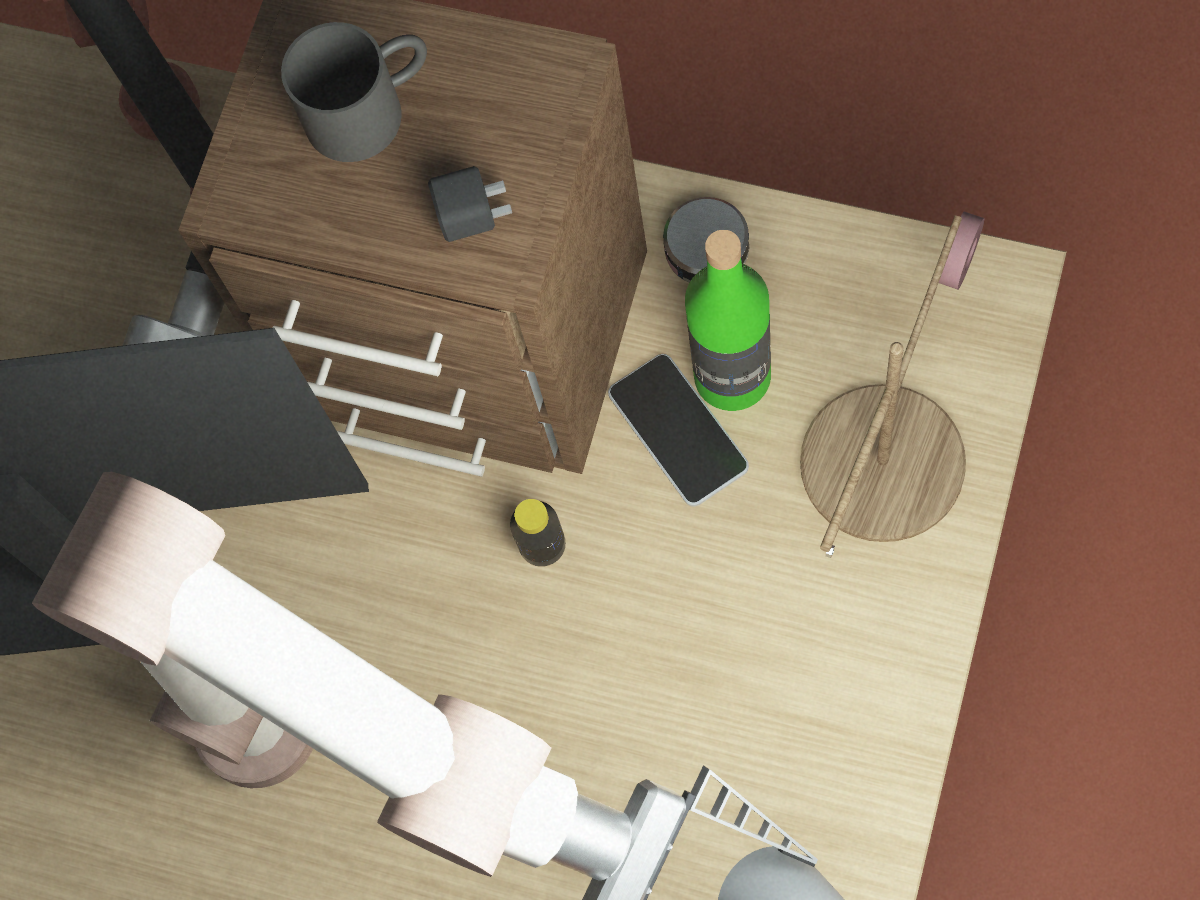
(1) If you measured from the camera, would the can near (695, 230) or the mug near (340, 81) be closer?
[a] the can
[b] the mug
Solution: [b]
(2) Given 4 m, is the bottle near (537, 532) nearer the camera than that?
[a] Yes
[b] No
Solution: [a]
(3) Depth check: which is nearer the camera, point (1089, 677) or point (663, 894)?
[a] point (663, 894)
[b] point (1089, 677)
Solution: [a]
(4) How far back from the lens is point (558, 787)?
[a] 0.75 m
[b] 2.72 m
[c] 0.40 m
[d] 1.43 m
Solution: [d]
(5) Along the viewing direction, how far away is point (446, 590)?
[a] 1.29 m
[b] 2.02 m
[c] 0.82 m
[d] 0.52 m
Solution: [b]
